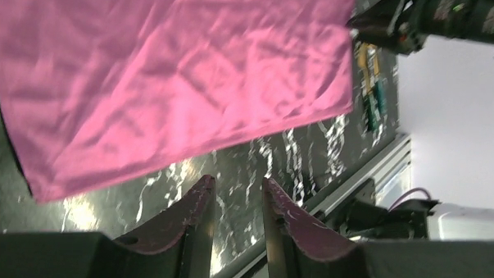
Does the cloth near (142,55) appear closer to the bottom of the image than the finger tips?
No
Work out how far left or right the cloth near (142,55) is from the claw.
Left 9.2 cm
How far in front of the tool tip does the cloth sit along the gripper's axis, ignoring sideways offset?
16.4 cm
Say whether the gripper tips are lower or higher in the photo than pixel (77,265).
Higher
